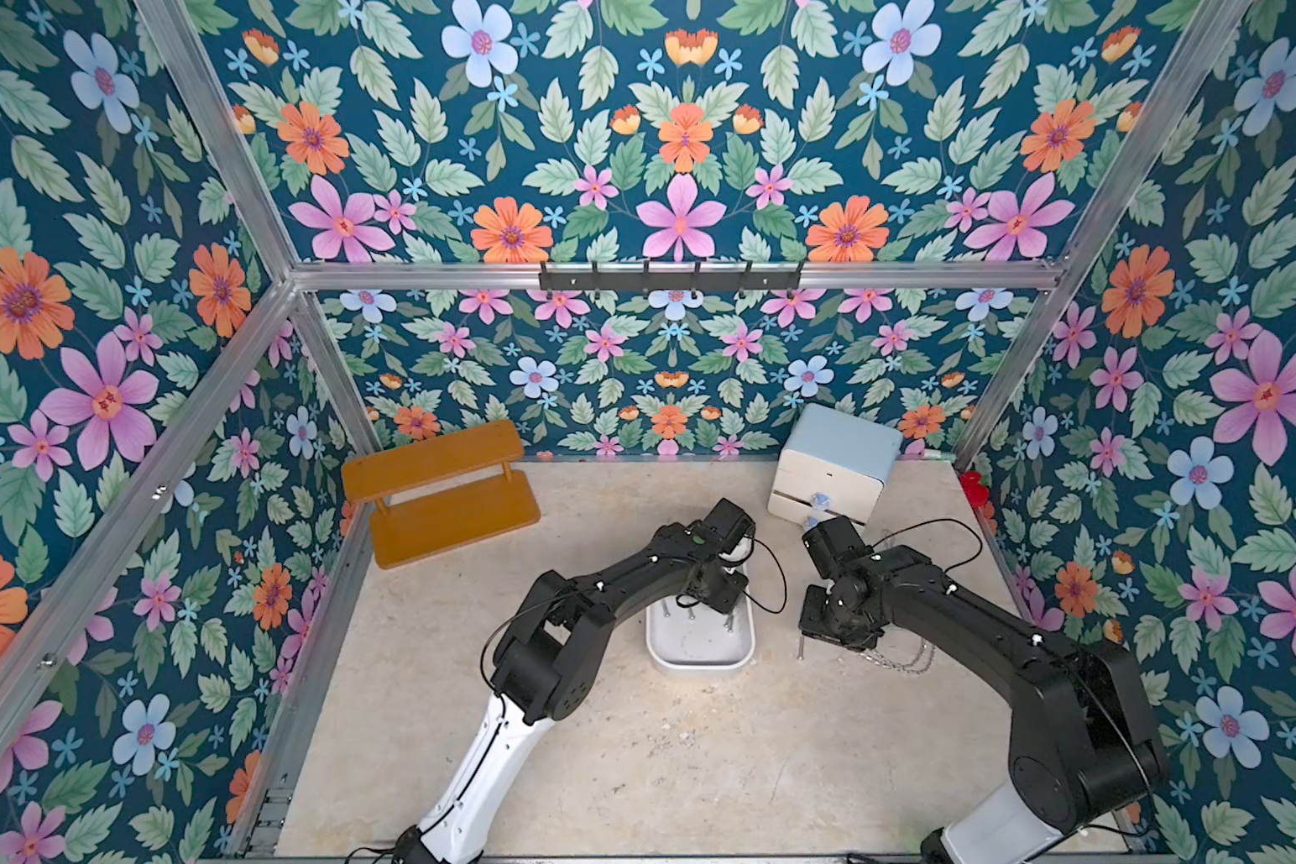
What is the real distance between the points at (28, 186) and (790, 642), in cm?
103.4
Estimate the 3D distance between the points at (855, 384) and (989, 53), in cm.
50.2
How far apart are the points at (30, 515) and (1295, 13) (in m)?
1.358
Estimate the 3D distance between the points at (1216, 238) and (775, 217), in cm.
52.3
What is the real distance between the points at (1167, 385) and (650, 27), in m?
0.786
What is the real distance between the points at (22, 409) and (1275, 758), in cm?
131.5
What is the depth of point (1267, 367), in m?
0.668
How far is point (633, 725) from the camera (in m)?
0.892
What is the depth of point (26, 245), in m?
0.574
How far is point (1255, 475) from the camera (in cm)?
68.4
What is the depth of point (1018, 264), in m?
0.945
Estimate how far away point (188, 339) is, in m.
0.775
